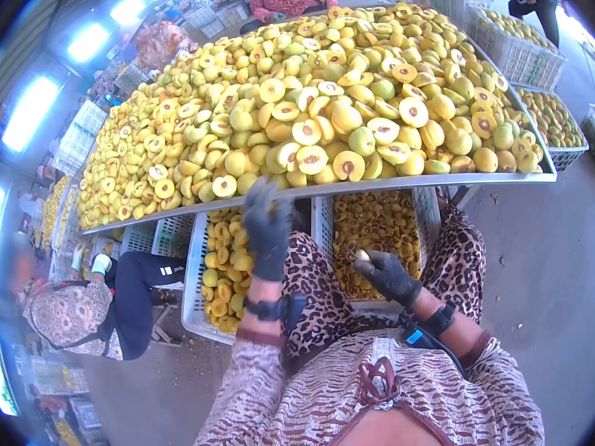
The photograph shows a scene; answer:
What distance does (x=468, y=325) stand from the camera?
0.26 m

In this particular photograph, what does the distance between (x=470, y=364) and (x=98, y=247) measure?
1851mm

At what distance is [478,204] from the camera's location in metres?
0.71

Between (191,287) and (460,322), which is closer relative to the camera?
(460,322)

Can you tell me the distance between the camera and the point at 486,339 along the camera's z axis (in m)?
0.23

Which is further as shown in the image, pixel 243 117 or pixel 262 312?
pixel 243 117

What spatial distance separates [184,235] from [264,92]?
0.87 metres

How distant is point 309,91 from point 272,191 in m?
0.27

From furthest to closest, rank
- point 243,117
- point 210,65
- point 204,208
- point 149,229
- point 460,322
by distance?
point 149,229 > point 210,65 > point 204,208 > point 243,117 > point 460,322

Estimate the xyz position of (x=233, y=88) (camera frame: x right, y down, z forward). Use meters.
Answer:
(-0.218, -0.458, 0.655)

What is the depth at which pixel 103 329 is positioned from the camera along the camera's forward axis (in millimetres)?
545

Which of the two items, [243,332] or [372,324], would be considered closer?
[243,332]

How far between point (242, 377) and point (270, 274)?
0.572 ft

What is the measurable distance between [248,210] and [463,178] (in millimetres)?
428

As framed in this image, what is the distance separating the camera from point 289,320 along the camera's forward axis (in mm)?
376

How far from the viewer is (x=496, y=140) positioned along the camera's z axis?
0.34 metres

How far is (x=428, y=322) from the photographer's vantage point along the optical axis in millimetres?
309

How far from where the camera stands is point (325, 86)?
1.560 feet

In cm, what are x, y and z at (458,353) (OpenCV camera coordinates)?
(24.5, 19.8, 24.0)

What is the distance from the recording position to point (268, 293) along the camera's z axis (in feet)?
1.16

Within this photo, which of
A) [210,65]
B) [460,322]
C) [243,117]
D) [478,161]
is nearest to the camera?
[460,322]

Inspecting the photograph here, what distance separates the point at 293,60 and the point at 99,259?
3.409 feet

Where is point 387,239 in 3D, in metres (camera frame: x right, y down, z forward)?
(0.318, 0.056, 0.761)
